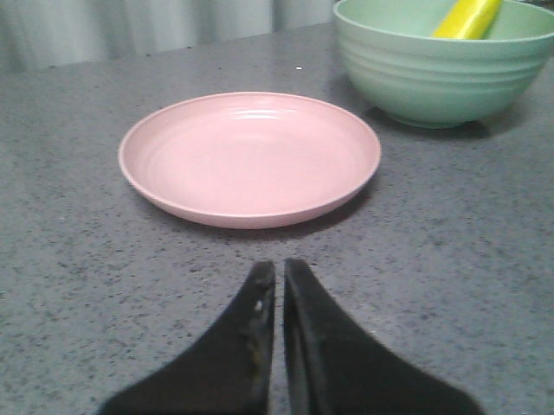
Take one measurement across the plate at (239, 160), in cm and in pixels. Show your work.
Real size ≈ 18.4 cm
Edge pixels: (119, 160), (378, 160)
Apparent size = 378 - 119 = 259 px
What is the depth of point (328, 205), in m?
0.27
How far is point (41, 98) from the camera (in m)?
0.46
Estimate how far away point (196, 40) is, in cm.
64.9
